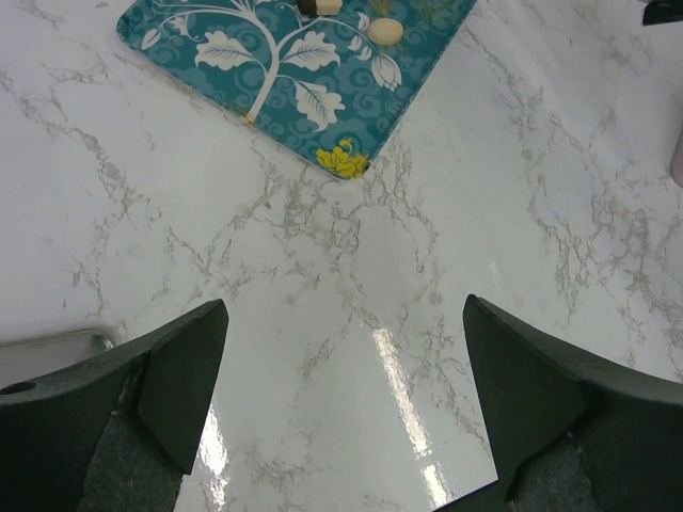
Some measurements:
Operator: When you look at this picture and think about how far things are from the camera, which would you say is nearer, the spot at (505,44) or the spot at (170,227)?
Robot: spot at (170,227)
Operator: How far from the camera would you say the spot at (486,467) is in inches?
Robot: 14.4
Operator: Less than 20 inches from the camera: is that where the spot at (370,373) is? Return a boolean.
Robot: True
